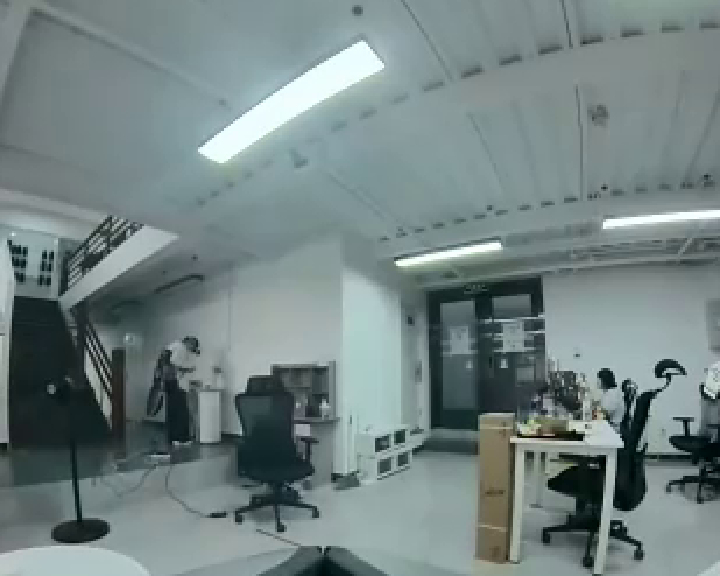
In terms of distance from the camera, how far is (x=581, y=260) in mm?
4478

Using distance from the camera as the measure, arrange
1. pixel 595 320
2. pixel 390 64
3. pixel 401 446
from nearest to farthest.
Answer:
pixel 390 64 < pixel 401 446 < pixel 595 320

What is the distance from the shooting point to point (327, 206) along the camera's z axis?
363.8 cm

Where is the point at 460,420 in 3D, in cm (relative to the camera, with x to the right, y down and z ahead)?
(159.8, 200.4, 515.5)

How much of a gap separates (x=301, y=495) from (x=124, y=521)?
5.185 ft

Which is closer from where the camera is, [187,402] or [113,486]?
[113,486]

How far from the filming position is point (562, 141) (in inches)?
102.90

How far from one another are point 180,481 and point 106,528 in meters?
1.056

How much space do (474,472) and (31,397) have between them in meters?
5.504

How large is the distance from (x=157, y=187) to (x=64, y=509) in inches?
113.55

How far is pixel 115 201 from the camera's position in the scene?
9.034 ft

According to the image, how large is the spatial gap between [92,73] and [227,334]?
3.439m

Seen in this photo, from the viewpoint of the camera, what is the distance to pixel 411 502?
9.076 feet

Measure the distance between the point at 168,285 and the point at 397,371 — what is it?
11.867 feet

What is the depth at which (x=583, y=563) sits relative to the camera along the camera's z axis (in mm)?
1555

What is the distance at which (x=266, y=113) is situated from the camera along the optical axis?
1.782 m

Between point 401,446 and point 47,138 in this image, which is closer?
point 47,138

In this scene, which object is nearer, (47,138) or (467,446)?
(47,138)

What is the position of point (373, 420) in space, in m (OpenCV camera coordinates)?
(0.188, 1.558, 3.969)

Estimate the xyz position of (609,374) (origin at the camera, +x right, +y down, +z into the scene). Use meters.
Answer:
(2.992, 0.883, 3.733)

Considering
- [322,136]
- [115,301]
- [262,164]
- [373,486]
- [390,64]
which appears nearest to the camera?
[390,64]

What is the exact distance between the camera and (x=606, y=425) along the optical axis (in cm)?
215.4

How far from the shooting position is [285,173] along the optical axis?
110.38 inches
